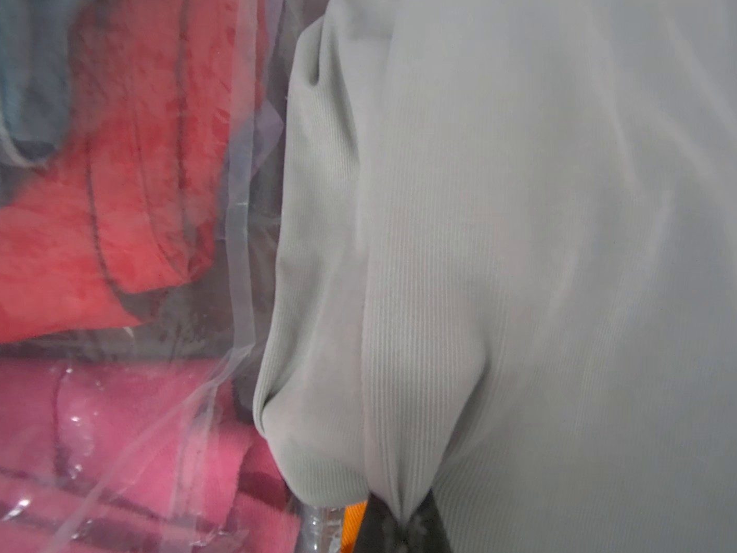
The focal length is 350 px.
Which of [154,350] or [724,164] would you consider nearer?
[724,164]

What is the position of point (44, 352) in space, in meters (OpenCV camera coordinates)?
(-0.129, 0.029, 0.151)

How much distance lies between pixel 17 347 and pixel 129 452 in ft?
0.199

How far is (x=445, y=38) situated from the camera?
10.2 cm

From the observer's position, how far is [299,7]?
187 millimetres

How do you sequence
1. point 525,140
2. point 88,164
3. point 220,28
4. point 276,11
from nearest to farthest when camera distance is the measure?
point 525,140 → point 88,164 → point 220,28 → point 276,11

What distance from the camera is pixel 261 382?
0.141 m

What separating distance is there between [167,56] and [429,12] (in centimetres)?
9.8

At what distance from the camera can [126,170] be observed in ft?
0.421

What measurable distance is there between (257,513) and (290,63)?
7.47 inches

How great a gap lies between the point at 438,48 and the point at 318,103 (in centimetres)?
5.9

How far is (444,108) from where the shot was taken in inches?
3.86

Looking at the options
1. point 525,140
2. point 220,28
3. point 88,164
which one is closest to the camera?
point 525,140

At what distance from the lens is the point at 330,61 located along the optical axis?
145 millimetres

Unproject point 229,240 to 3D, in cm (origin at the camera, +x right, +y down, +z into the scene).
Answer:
(-5.5, -1.3, 14.6)

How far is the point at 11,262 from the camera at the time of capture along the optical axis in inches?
5.19

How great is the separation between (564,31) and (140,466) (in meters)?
0.203

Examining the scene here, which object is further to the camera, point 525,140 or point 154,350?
point 154,350

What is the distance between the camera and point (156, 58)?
0.136 metres

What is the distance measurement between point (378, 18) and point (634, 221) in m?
0.113

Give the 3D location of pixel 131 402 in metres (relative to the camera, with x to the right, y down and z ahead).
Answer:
(-0.093, 0.047, 0.147)

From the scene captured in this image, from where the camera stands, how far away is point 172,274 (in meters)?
0.136

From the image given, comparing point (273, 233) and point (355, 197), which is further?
point (273, 233)
